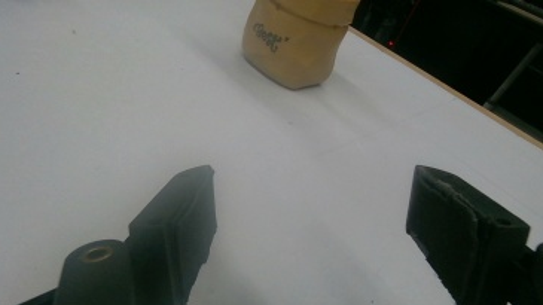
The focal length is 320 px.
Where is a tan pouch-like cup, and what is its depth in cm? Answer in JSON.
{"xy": [295, 31], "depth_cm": 24.5}
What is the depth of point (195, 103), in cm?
21.9
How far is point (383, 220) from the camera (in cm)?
19.0
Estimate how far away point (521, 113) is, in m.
1.399
